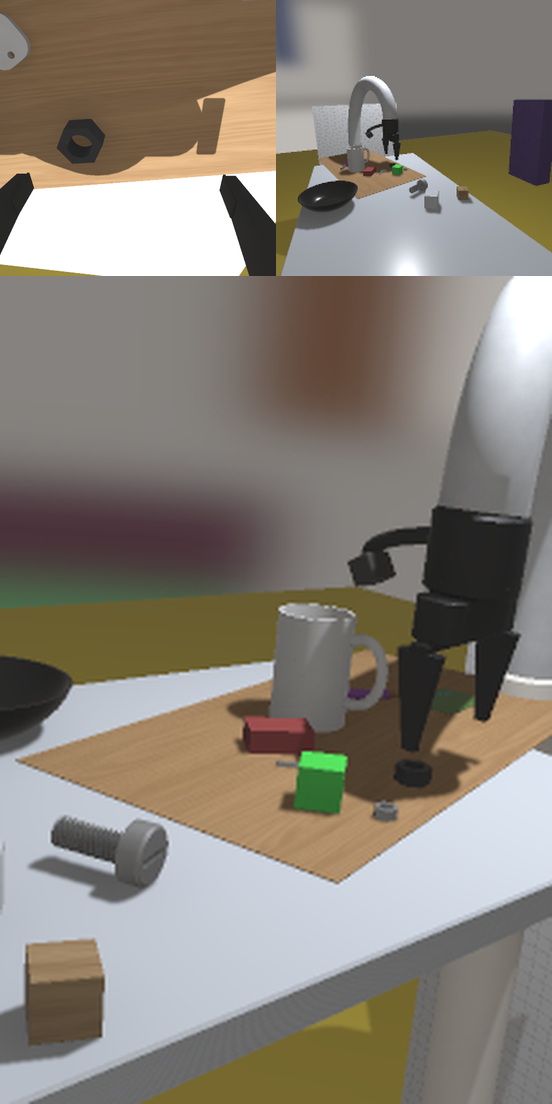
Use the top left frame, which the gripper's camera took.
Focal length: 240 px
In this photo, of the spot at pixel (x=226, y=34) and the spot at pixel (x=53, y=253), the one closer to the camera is the spot at pixel (x=226, y=34).
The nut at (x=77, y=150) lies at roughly 160 mm from the camera.
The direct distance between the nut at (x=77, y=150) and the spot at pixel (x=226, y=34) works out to 115 mm.
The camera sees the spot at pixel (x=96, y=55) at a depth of 136 mm.
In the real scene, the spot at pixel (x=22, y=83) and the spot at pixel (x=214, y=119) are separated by 122 mm, point to point.
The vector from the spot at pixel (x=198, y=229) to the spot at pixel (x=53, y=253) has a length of 139 mm.
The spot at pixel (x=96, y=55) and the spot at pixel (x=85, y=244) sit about 171 mm from each other.
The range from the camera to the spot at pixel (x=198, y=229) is 209 mm.
